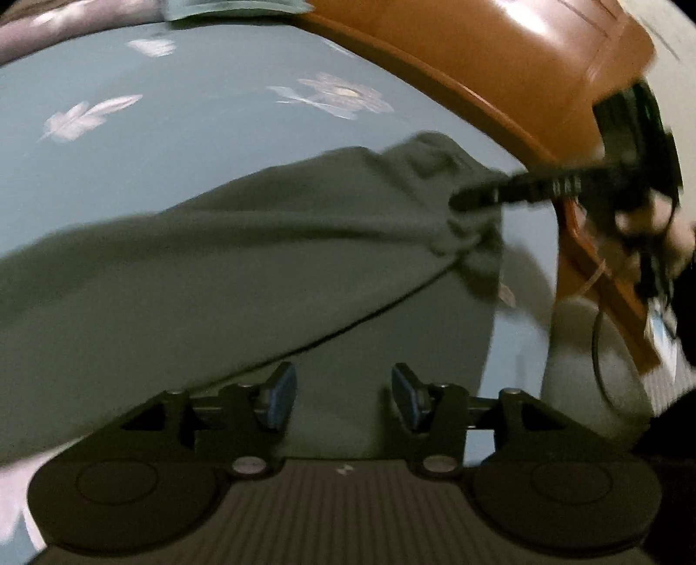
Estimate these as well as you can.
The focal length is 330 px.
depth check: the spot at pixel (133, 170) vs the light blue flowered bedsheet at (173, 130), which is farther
the light blue flowered bedsheet at (173, 130)

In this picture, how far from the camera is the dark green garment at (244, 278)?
approximately 19.7 cm

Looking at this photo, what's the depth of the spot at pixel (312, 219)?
approximately 23.5 cm

